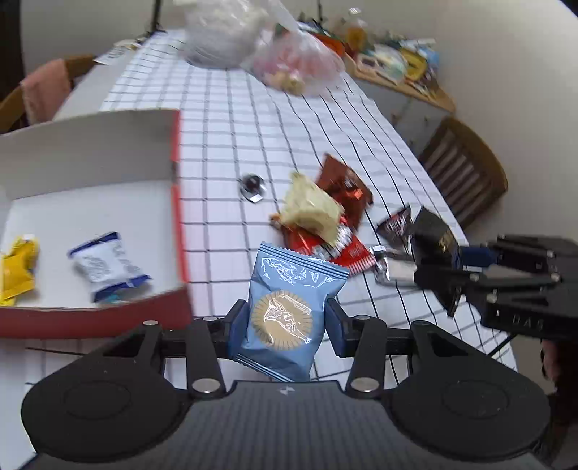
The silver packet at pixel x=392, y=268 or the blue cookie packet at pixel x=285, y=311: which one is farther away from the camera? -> silver packet
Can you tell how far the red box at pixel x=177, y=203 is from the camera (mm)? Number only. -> 189
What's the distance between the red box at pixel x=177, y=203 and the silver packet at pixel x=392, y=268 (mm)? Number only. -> 262
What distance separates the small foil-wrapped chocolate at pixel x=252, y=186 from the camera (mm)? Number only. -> 356
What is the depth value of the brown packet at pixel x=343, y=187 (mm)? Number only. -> 341
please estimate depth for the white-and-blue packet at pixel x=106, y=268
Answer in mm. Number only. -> 213
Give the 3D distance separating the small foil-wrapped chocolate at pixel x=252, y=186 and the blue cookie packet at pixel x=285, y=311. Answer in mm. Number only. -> 246
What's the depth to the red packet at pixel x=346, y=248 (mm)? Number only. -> 311
